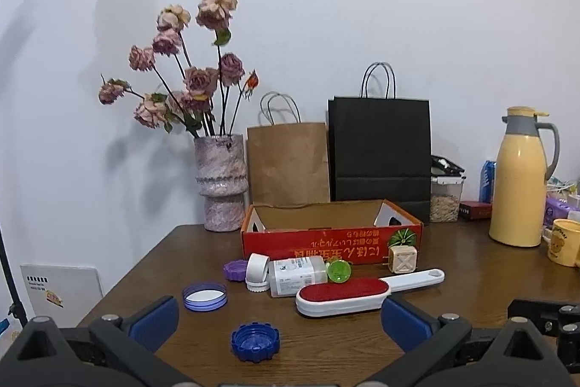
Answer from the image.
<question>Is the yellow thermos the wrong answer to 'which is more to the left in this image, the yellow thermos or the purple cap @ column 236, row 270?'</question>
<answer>Yes</answer>
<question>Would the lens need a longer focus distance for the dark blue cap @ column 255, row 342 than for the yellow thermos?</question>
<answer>No</answer>
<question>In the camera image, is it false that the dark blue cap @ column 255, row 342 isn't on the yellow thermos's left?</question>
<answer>Yes</answer>
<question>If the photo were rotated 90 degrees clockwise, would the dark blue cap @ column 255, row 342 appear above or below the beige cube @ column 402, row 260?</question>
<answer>Above</answer>
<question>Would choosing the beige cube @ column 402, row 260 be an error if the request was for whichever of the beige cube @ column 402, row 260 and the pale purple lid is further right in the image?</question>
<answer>No</answer>
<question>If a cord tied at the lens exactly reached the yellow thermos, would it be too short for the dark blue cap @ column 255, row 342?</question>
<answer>No</answer>
